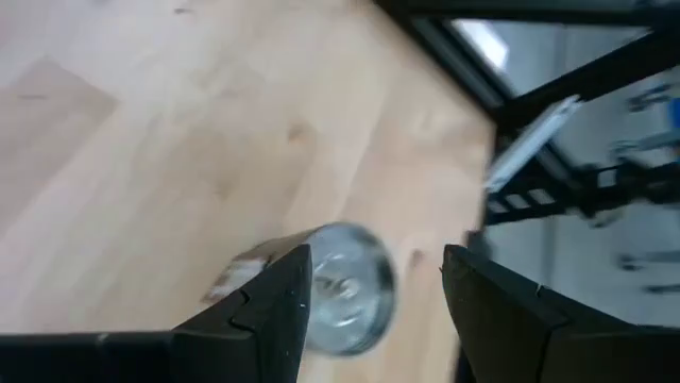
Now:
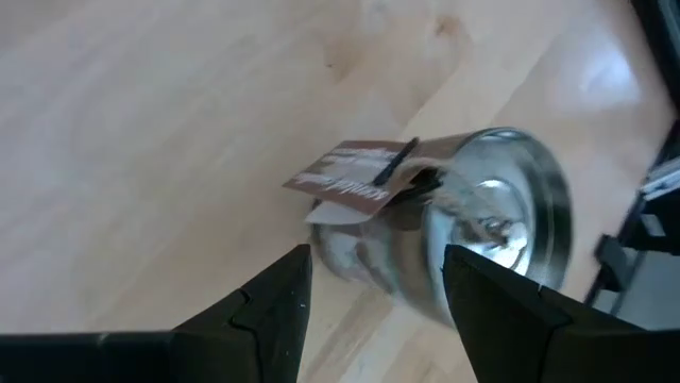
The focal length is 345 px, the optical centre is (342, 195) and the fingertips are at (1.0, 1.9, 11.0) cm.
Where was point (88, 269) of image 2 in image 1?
out of view
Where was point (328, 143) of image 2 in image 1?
[229, 247]
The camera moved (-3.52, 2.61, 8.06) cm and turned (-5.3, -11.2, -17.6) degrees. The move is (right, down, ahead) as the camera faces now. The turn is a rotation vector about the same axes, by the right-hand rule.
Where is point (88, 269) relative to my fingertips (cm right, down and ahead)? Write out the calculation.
Same point in image 1: out of view, so can't triangulate
Depth ≈ 13.9 cm
Right of the camera ≈ -10.4 cm
Down from the camera ≈ 3.0 cm
Offset = (right, down, depth) − fingertips = (-10.4, 3.0, 13.9) − (1.0, 1.9, 11.0) = (-11.4, 1.1, 2.9) cm
Between the fingers? no
